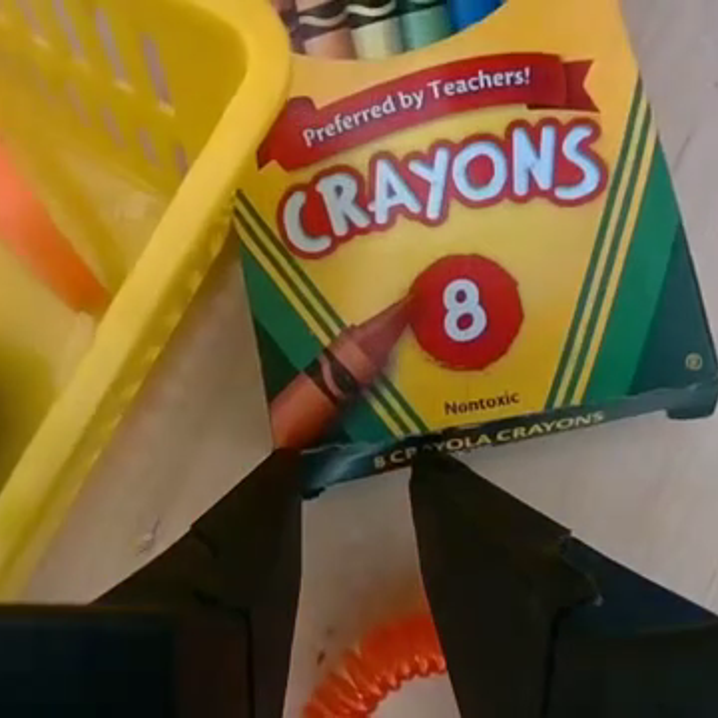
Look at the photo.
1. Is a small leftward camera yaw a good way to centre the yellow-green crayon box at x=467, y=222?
no
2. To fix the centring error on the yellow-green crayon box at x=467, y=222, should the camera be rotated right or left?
right
